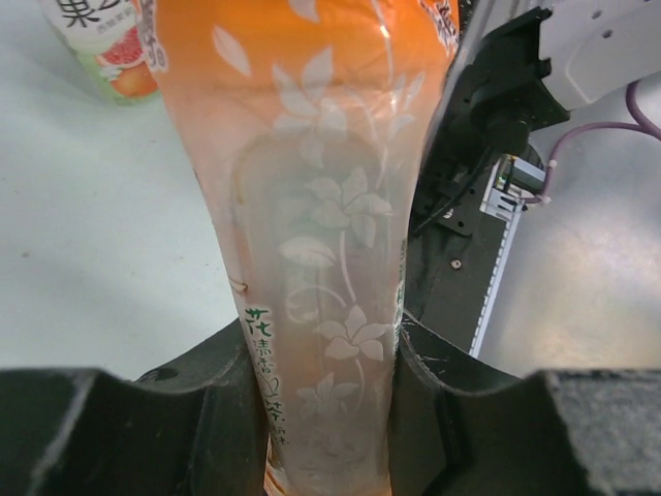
Input: Which is nearer to the camera, would you say: the point at (213,100) or the point at (541,61)?
Output: point at (213,100)
Input: I need to know which of the point at (516,120) and the point at (39,382) is farther from the camera.
Output: point at (516,120)
Input: Which has the larger distance to the camera, the point at (253,348) or the point at (91,303)?
Output: point at (91,303)
Input: From this vantage point, how far off is the point at (240,293) in centimeters? Just the number.
Output: 8.6
